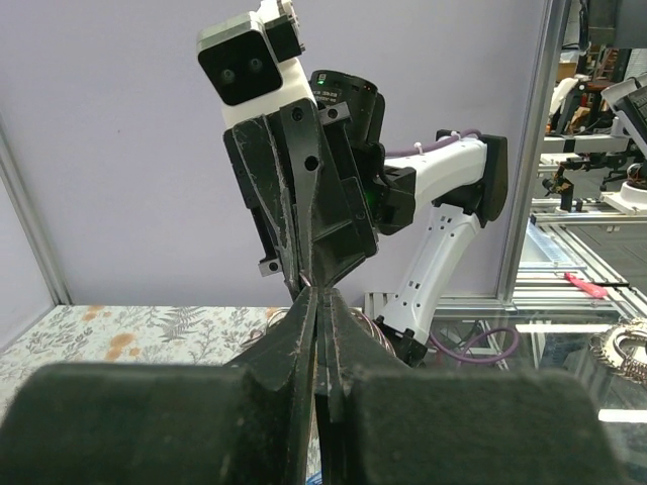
For the spot at (211, 123) and the spot at (342, 119), whose distance to the camera is larger?
That's the spot at (211, 123).
So is the spot at (629, 432) further from the camera than 130 cm, would you say?
No.
Compare the depth of the spot at (195, 300) and the spot at (370, 233). Which is farther?
It would be the spot at (195, 300).
Guess how far the spot at (261, 66) is from the lens. (Unit: centimetres)
I'd say 23.3 cm.
Find the real distance, not the image one, between the spot at (44, 265) and the spot at (195, 300). (Unit: centimetres)
Roughly 35.1 cm in a straight line.
For this image, determine the depth of the spot at (44, 265). (Unit: centimetres)
I'd say 89.5 cm.
